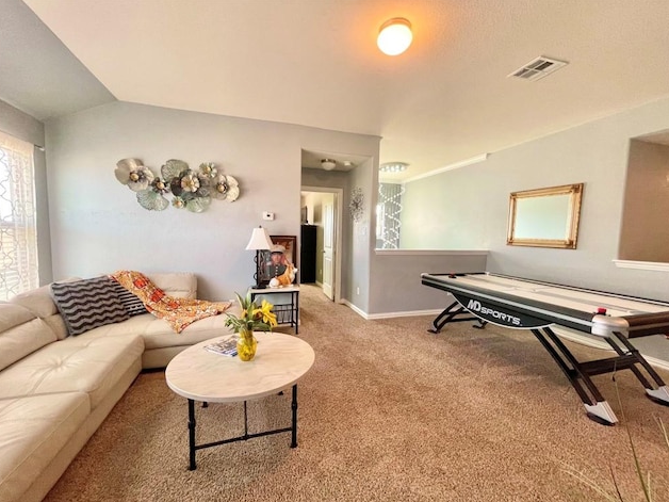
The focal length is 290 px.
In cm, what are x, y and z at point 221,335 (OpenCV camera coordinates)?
(-100, 75, 256)

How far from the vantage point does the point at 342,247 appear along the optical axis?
503 centimetres

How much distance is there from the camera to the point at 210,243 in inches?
137

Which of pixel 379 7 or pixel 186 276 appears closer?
pixel 379 7

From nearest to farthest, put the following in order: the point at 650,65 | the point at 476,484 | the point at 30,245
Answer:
1. the point at 476,484
2. the point at 650,65
3. the point at 30,245

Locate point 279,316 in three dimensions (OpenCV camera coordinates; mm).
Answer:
(-719, 856, 3799)

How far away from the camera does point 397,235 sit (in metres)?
7.12

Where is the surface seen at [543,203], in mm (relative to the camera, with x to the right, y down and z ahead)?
(2716, -618, 3781)

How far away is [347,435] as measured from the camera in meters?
1.80

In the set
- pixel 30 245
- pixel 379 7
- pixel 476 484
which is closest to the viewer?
pixel 476 484

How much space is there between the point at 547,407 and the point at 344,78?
121 inches

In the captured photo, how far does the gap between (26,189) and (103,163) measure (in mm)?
686

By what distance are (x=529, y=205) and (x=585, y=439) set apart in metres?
3.00

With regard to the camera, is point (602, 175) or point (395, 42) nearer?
point (395, 42)

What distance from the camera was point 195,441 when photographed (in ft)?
5.62

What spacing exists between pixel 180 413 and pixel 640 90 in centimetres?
463

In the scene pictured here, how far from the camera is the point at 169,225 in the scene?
3339 mm

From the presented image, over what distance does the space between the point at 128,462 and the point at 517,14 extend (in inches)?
136

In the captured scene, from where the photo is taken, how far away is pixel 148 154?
3240 millimetres

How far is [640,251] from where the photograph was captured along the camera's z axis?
3164 mm

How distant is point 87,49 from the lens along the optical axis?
7.39ft

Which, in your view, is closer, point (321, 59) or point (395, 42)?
point (395, 42)

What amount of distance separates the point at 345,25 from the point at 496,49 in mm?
1132
